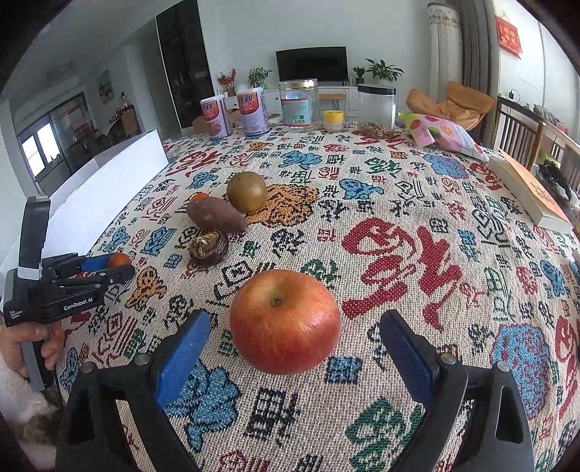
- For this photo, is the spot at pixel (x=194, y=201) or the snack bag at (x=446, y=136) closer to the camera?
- the spot at pixel (x=194, y=201)
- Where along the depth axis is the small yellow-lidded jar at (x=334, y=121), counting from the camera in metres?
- 0.434 m
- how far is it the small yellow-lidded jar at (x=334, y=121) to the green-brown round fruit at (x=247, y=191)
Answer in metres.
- 0.329 m
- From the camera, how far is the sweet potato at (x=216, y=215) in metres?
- 0.222 m
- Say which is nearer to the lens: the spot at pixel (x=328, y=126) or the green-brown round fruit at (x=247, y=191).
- the green-brown round fruit at (x=247, y=191)
